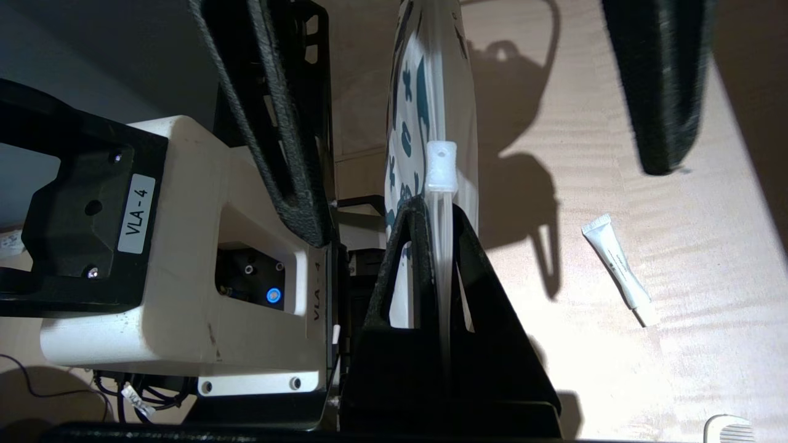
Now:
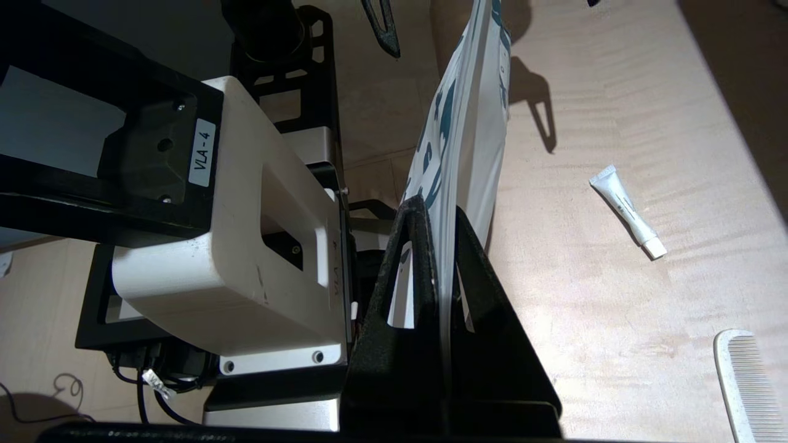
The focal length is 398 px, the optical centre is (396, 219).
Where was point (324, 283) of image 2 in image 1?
[301, 311]
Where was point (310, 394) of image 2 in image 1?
[288, 421]
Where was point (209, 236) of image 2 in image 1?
[140, 310]
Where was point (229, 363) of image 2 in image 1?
[207, 383]
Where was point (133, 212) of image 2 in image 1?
[45, 296]
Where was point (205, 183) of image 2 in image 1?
[139, 250]
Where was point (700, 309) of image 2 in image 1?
[692, 388]
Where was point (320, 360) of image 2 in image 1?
[297, 387]
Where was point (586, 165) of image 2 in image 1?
[580, 210]
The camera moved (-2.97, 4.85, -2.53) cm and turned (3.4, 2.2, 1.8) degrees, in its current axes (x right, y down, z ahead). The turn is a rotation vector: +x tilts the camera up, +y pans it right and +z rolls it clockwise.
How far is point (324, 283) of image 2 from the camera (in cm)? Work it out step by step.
Match in image 1: (301, 311)
Lens distortion: small
Without the rotation = (301, 311) rotated by (-3.4, -2.2, -1.8) degrees = (286, 341)
Parallax in y = 341 - 283 = 58 px
Pixels from centre = 341 - 219 = 122 px
Depth = (focal length * move down - pixels from centre * move ahead) / parallax = (398 * 4.85 - 122 * (-2.53)) / 58 = (1930.3 - (-308.66)) / 58 = 2238.96 / 58 = 38.6 cm
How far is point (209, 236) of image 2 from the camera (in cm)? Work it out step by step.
Match in image 1: (140, 310)
Lens distortion: small
Without the rotation = (140, 310) rotated by (-3.4, -2.2, -1.8) degrees = (117, 347)
Parallax in y = 347 - 236 = 111 px
Pixels from centre = 347 - 219 = 128 px
Depth = (focal length * move down - pixels from centre * move ahead) / parallax = (398 * 4.85 - 128 * (-2.53)) / 111 = (1930.3 - (-323.84)) / 111 = 2254.14 / 111 = 20.3 cm
